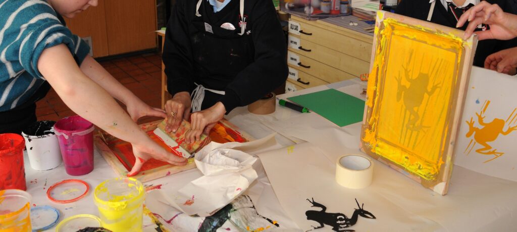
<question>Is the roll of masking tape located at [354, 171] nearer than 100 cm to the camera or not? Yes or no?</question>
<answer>no</answer>
